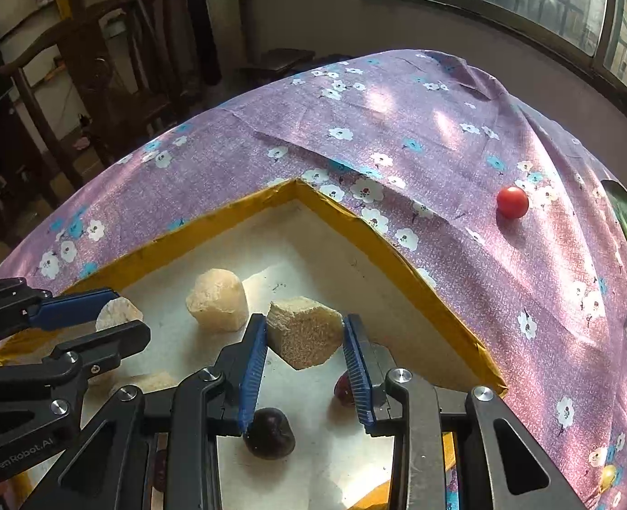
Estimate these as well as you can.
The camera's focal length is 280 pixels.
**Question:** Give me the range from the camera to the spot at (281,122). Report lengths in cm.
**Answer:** 28.1 cm.

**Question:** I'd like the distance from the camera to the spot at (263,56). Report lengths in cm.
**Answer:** 121.2 cm.

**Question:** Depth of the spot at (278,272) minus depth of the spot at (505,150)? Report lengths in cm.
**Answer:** -8.6 cm.

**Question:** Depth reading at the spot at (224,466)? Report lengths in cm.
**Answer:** 11.5 cm.

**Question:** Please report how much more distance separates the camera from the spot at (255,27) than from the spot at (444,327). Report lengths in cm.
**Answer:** 118.8 cm.

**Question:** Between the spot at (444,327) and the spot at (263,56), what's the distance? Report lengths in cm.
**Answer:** 158.5 cm.

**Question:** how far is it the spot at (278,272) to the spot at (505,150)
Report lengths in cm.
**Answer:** 30.8 cm.

